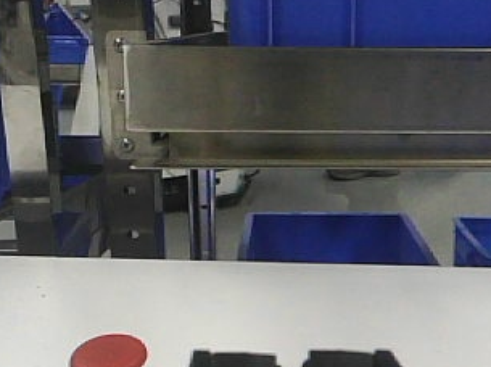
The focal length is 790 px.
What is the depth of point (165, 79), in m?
0.628
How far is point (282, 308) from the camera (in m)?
0.587
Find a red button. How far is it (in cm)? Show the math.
Pixel: (110, 359)
Edge pixels: (71, 360), (145, 360)
Size in the image = 145 − 71 = 74 px
Actual size ≈ 3.6 cm
Depth = focal length × actual size ÷ size in the image = 790 × 3.6 ÷ 74 = 38.4 cm
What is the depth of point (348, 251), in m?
1.703
